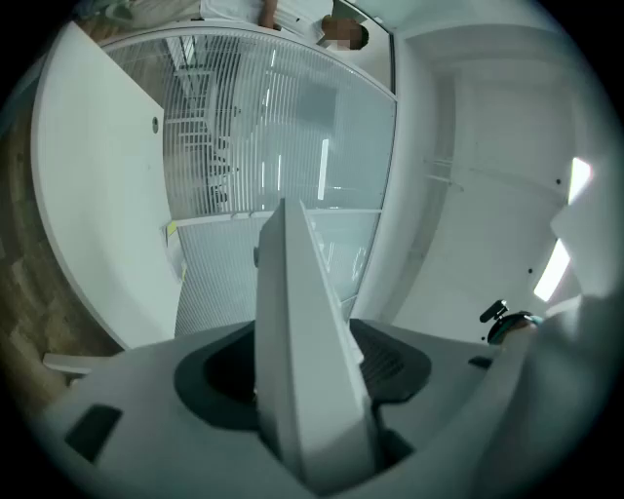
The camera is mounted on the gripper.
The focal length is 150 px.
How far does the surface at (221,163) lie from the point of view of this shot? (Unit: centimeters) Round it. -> About 32 cm.
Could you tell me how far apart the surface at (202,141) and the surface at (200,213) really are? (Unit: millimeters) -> About 199 mm.
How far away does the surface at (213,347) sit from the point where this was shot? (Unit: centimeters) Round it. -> About 5 cm.
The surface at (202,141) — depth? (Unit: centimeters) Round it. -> About 27 cm.
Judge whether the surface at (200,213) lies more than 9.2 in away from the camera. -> Yep.
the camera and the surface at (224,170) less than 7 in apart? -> Nope.
